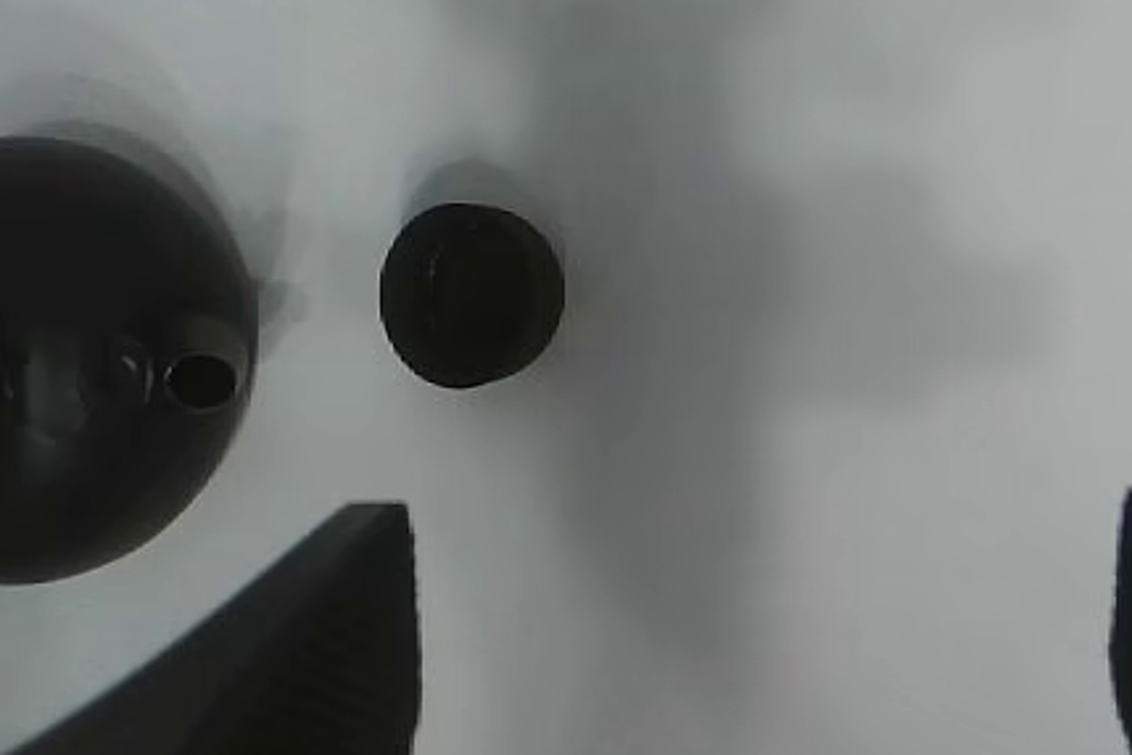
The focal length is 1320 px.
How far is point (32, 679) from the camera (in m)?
0.410
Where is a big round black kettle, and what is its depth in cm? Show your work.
Pixel: (72, 294)
Edge pixels: (71, 143), (71, 574)
Apparent span = 574 - 143 = 431 px
Physical span ≈ 10.6 cm
Distance from the camera = focal length × physical span / apparent span = 1320 × 10.6 / 431 = 32.5 cm
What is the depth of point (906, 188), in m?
0.324
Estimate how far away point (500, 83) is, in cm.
35.7
